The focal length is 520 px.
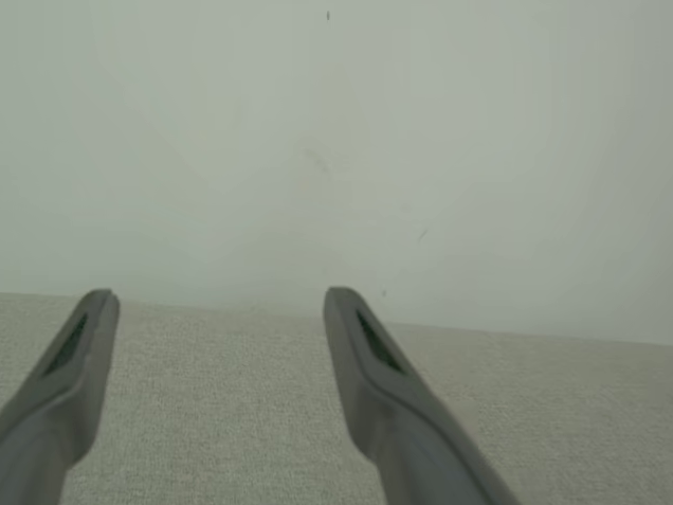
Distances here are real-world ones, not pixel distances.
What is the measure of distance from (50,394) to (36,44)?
0.581m

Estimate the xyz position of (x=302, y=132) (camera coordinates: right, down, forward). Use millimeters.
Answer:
(-42, -145, 637)

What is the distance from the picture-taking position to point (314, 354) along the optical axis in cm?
39.1

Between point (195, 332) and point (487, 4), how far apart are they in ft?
1.644

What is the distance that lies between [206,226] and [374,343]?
590 mm

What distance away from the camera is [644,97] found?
738 mm

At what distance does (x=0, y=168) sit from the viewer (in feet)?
1.818

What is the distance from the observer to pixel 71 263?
0.628 metres

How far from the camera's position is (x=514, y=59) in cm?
67.0

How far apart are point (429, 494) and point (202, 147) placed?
58.9 cm

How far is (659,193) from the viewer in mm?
810

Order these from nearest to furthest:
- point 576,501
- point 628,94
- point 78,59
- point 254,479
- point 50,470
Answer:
point 50,470
point 254,479
point 576,501
point 78,59
point 628,94

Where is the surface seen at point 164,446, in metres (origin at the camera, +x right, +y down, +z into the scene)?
(-0.089, 0.102, 0.268)

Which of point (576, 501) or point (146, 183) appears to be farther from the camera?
point (146, 183)

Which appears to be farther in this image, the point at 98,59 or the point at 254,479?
the point at 98,59

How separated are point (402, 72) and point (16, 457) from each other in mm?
635

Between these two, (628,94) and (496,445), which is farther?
(628,94)

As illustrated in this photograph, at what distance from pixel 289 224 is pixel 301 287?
0.316 feet

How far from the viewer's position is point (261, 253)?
0.694 meters

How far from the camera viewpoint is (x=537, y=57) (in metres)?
0.677

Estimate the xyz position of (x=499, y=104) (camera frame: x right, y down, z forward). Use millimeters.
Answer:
(192, -181, 690)

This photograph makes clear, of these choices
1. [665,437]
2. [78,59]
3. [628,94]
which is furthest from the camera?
[628,94]

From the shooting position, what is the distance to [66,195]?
0.590m
